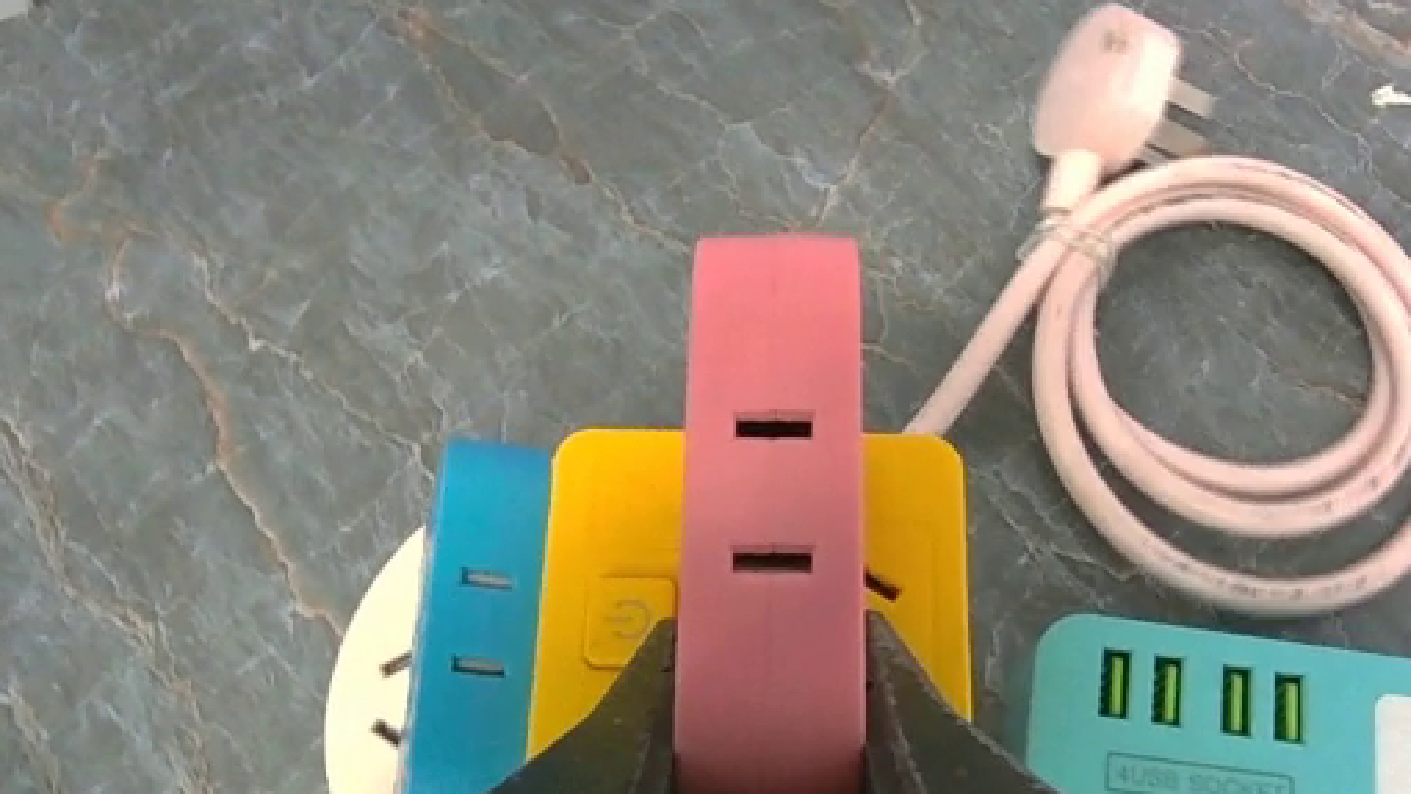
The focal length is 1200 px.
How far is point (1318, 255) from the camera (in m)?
0.274
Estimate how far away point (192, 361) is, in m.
0.279
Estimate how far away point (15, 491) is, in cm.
26.8
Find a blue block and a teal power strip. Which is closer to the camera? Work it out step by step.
Blue block: pixel (485, 527), depth ≈ 17.3 cm
Teal power strip: pixel (1243, 748), depth ≈ 21.2 cm
Compare the depths: 17.3 < 21.2
Answer: blue block
